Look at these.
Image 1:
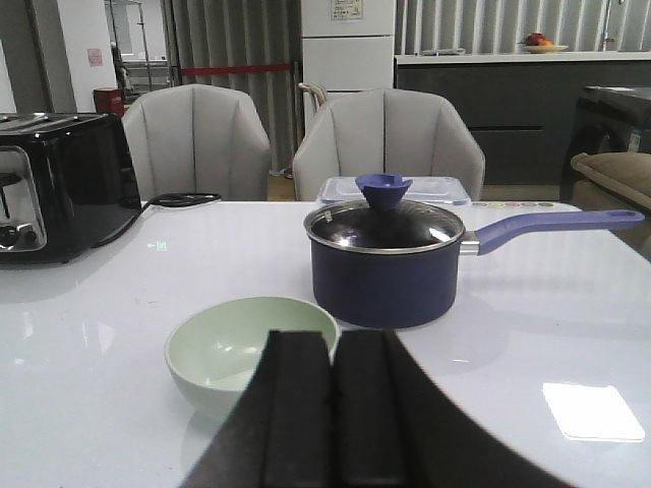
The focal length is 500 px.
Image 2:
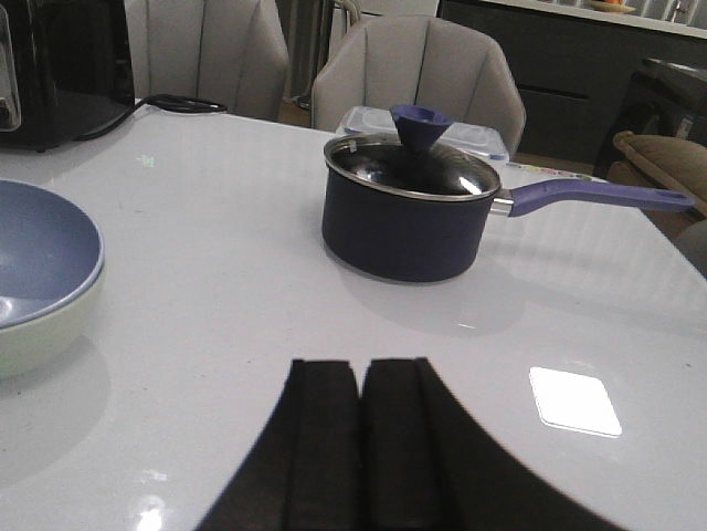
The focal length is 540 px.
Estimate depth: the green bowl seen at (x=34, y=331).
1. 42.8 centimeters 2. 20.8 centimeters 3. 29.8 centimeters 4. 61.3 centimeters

3

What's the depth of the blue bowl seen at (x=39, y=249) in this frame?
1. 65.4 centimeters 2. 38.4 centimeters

2

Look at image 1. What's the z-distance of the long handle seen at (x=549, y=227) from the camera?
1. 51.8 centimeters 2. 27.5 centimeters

1

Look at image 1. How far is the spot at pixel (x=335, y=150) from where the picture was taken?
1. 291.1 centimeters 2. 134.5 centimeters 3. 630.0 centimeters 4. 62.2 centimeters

2

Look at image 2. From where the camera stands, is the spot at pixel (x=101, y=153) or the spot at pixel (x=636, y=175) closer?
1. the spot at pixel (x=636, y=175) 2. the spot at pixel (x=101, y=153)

2

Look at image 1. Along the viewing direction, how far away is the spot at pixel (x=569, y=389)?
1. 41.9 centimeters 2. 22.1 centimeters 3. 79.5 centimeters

1

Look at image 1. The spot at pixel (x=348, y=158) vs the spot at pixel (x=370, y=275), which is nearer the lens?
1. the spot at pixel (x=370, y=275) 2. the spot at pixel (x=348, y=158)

1

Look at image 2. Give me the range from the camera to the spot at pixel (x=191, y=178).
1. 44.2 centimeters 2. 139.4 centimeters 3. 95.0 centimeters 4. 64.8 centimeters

4

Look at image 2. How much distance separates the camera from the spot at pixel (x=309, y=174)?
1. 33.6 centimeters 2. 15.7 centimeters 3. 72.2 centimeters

3

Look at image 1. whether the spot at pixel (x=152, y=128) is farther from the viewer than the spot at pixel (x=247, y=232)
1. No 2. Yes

2

